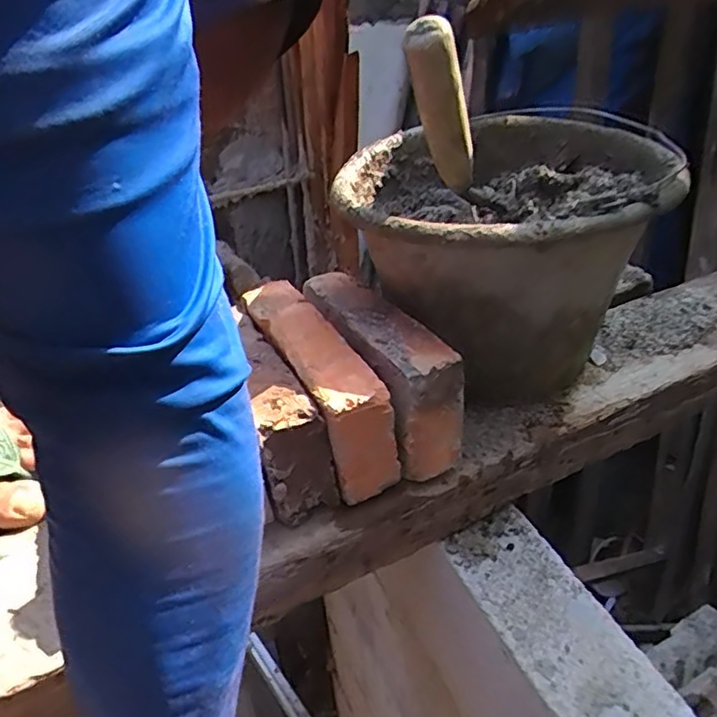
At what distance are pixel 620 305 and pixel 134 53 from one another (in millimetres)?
549

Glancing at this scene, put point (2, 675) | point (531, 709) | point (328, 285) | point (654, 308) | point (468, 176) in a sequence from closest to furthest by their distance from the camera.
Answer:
point (2, 675) < point (531, 709) < point (468, 176) < point (328, 285) < point (654, 308)

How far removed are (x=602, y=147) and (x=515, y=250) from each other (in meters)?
0.20

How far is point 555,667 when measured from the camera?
368mm

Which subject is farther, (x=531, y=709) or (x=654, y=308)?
(x=654, y=308)

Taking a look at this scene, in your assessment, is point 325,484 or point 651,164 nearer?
point 325,484

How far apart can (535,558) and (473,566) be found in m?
0.05

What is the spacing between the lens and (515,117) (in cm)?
52.3

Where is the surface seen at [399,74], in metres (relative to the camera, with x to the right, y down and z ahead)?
(0.126, -0.879, 1.833)

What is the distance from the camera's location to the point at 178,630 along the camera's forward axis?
0.708 feet

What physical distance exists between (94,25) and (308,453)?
0.869 ft

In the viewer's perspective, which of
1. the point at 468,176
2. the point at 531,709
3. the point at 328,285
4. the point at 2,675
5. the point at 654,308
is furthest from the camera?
the point at 654,308

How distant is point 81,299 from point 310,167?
57.4cm

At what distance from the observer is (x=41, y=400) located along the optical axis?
0.19m

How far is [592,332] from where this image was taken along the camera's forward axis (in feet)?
1.47

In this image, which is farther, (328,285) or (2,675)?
(328,285)

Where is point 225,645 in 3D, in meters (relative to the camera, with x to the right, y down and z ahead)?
(-0.052, 0.111, 0.229)

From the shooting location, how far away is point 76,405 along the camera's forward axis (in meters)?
0.19

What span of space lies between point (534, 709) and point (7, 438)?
0.40 metres

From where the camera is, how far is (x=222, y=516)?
21.7 cm

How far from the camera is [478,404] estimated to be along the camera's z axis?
470 millimetres

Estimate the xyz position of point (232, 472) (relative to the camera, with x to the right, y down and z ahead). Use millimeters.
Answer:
(-46, 42, 218)

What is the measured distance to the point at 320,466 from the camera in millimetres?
373
